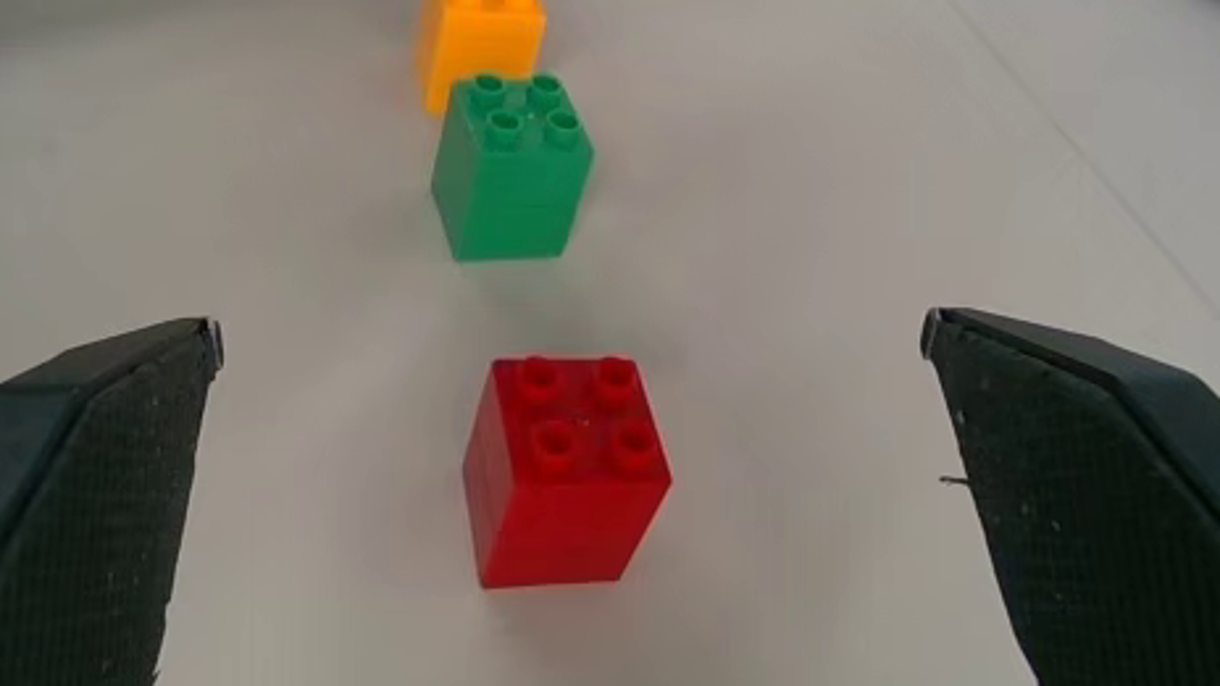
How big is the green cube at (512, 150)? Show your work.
True size: about 4.8 cm
Edge pixels: (512, 82), (512, 258)
Size in pixels = 258 - 82 = 176 px
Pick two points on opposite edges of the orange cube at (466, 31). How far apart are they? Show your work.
True size: about 3.7 cm
Edge pixels: (422, 31), (542, 31)
Size in pixels = 542 - 422 = 120 px
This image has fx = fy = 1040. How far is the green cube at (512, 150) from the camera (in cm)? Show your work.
Depth = focal length * true size / size in pixels = 1040 * 4.8 / 176 = 28.4 cm
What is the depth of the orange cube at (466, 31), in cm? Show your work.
Depth = focal length * true size / size in pixels = 1040 * 3.7 / 120 = 32.1 cm
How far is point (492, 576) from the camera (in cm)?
21.4
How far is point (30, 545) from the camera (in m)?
0.06
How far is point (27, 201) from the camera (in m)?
0.26
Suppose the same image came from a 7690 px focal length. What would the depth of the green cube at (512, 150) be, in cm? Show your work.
Depth = focal length * true size / size in pixels = 7690 * 4.8 / 176 = 209.7 cm
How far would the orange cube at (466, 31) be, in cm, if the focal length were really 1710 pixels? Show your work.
Depth = focal length * true size / size in pixels = 1710 * 3.7 / 120 = 52.7 cm
